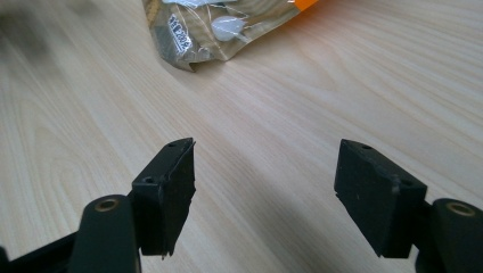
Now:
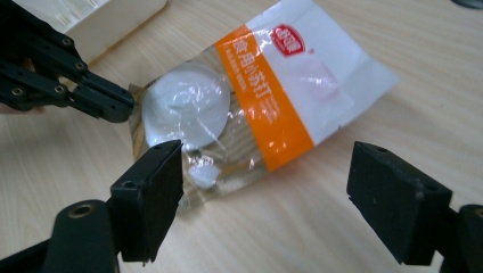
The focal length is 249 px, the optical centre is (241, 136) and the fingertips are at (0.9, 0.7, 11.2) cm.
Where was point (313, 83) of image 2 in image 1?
out of view
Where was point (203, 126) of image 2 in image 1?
out of view
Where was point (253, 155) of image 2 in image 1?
[281, 4]
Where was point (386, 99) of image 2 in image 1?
out of view
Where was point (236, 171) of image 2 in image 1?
[263, 19]
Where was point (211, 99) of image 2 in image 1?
out of view
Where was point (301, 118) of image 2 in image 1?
out of view
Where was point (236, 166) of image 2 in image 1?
[263, 16]
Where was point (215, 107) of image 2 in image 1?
out of view
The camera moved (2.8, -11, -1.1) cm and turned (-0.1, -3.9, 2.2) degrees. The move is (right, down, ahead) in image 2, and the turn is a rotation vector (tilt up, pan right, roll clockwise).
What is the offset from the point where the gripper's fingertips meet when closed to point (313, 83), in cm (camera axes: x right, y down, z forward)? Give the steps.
Match in image 1: out of view, so can't triangulate
Estimated depth ~ 18.5 cm
Right of the camera = (x - centre x) * depth / focal length = (313 - 241) * 18.5 / 249 = 5.3 cm
Down from the camera = (y - centre y) * depth / focal length = (83 - 136) * 18.5 / 249 = -3.9 cm
From the fingertips = (right, down, depth) - fingertips = (5.3, -3.9, 18.5) - (0.9, 0.7, 11.2) = (4.4, -4.6, 7.3) cm
Between the fingers? no
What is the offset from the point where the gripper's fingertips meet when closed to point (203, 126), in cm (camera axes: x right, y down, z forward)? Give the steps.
Match in image 1: out of view, so can't triangulate
Estimated depth ~ 19.9 cm
Right of the camera = (x - centre x) * depth / focal length = (203 - 241) * 19.9 / 249 = -3.0 cm
Down from the camera = (y - centre y) * depth / focal length = (126 - 136) * 19.9 / 249 = -0.8 cm
From the fingertips = (right, down, depth) - fingertips = (-3.0, -0.8, 19.9) - (0.9, 0.7, 11.2) = (-3.9, -1.5, 8.7) cm
Between the fingers? no
